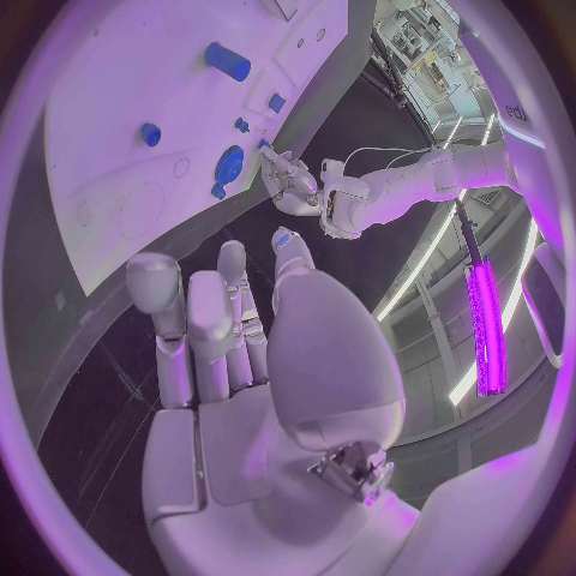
[request] How much distance separates the camera from the spot at pixel (x=279, y=123) in inches?
[reply] About 10.7 inches.
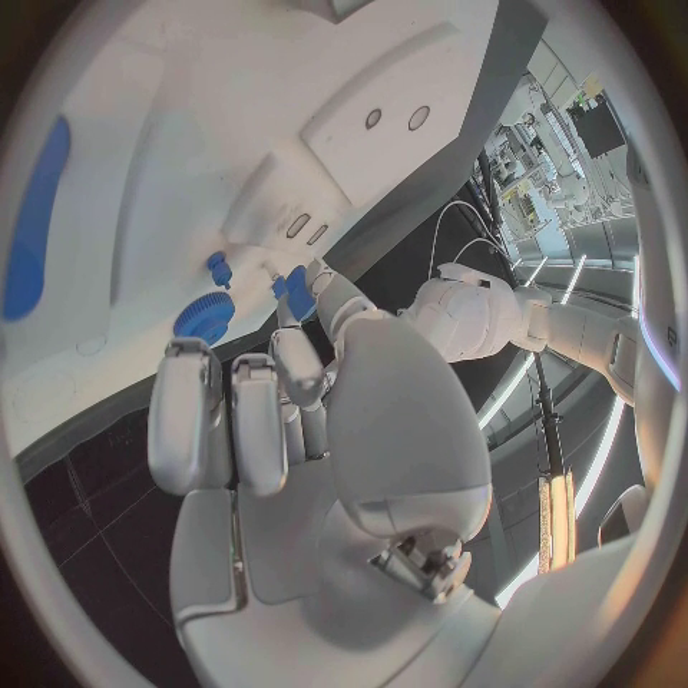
[request] How much distance separates the camera from the spot at pixel (x=224, y=257) in inches?
[reply] About 4.6 inches.
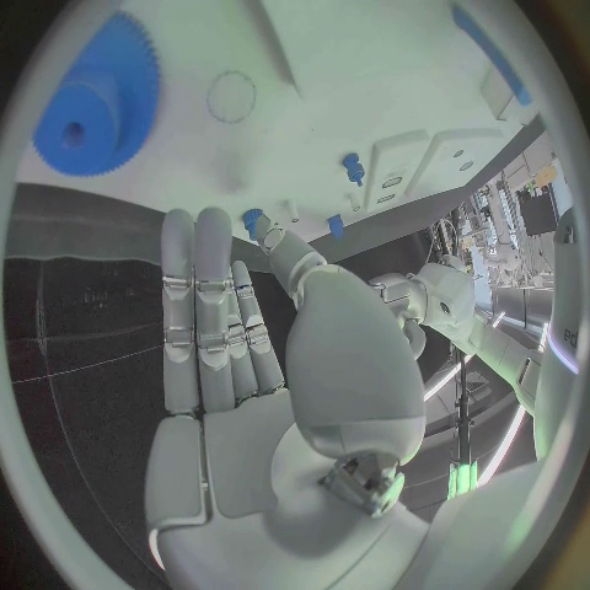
[request] How much distance separates the camera from the spot at pixel (x=285, y=189) in inches?
[reply] About 5.4 inches.
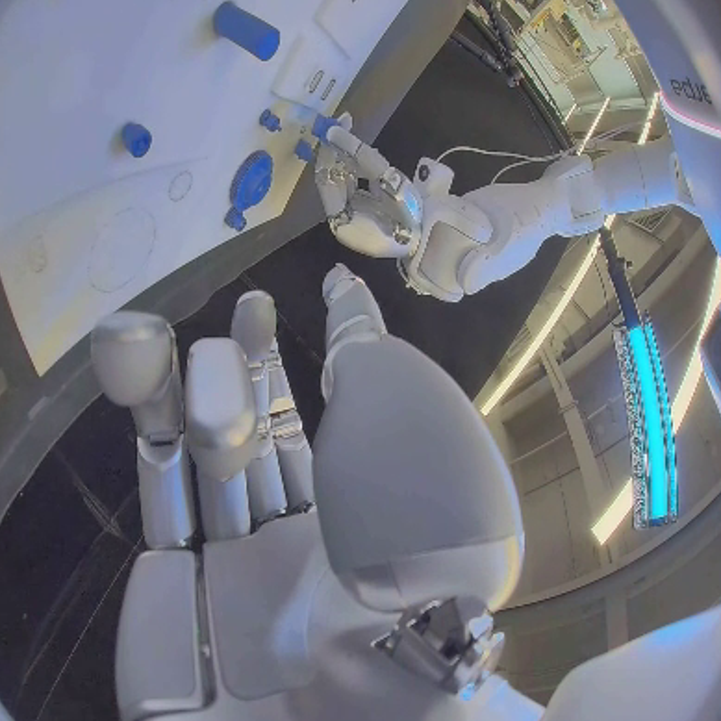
[request] How much distance separates the camera from the spot at pixel (x=221, y=252) in inches?
[reply] About 11.5 inches.
